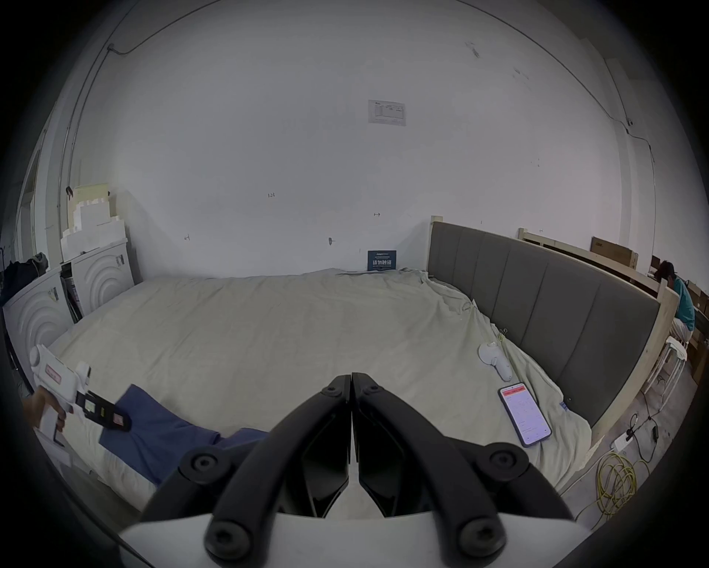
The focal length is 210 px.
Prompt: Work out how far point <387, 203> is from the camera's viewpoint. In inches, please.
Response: 45 inches

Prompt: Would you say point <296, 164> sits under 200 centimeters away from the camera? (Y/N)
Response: Y

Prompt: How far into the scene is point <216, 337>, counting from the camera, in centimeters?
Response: 56 centimeters

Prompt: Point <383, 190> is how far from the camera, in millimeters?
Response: 1122 millimeters

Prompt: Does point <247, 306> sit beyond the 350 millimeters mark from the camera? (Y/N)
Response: Y

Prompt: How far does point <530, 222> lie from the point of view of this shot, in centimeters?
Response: 125 centimeters

